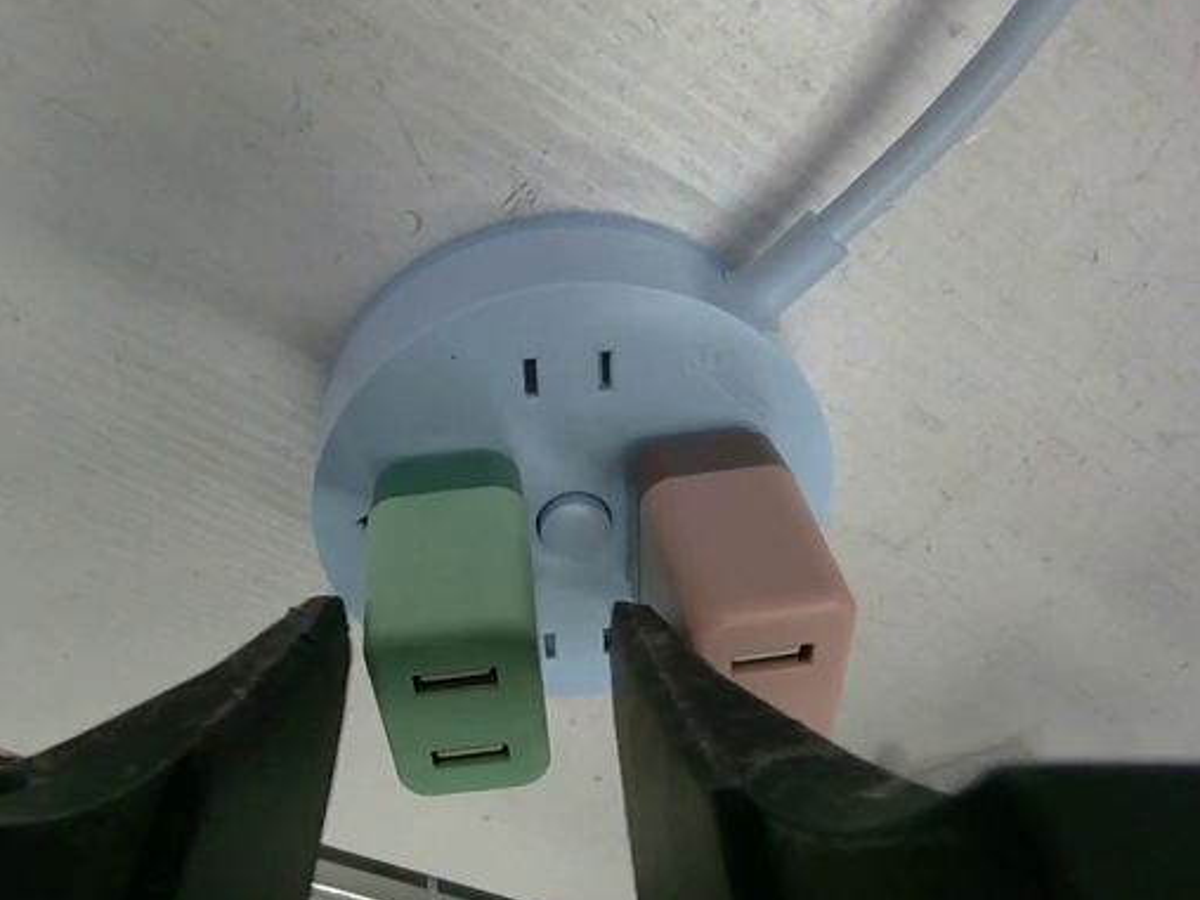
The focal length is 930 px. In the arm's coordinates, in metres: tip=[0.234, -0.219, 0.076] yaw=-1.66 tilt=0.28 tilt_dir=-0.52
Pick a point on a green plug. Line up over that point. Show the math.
Green plug: at (450, 610)
Where the gripper would land: (475, 623)
Offset right in the picture ≈ -0.005 m
Offset up in the picture ≈ 0.010 m
Picture right, in the arm's axes = (cos(yaw), sin(yaw)) = (cos(-1.66), sin(-1.66)) = (-0.089, -0.996)
Picture up, in the arm's axes = (-sin(yaw), cos(yaw)) = (0.996, -0.089)
Move = offset right × picture right + offset up × picture up = -0.005 × (-0.089, -0.996) + 0.010 × (0.996, -0.089) = (0.010, 0.004) m
New position = tip + move = (0.234, -0.219) + (0.010, 0.004) = (0.244, -0.215) m
Length of the move = √(0.010² + 0.004²) = 0.011 m
Lined up to begin with (within 0.02 m)? 0.011 < 0.02, so yes
